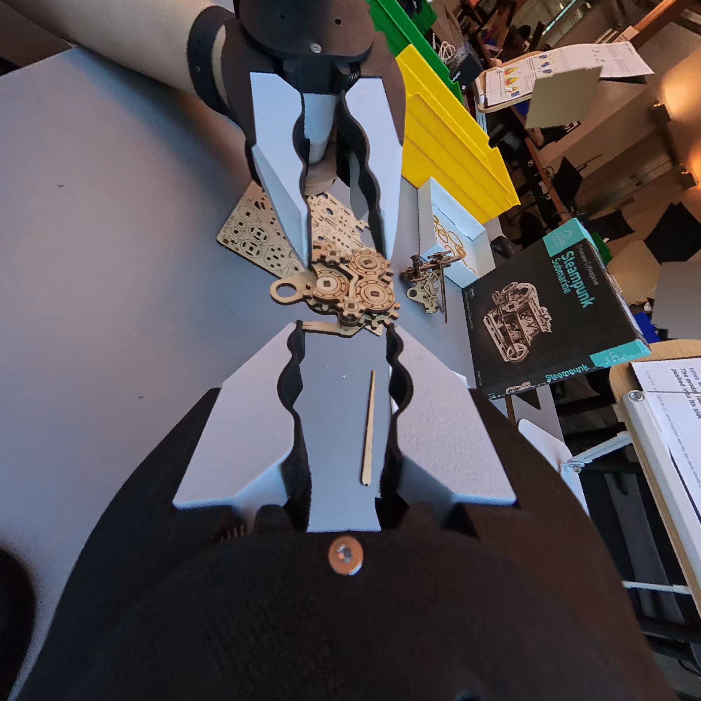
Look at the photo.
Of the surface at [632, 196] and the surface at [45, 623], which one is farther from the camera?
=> the surface at [632, 196]
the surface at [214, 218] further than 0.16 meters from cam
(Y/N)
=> Y
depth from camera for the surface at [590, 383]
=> 2.262 meters
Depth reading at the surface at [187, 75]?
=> 0.231 meters
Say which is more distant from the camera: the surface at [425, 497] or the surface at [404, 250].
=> the surface at [404, 250]
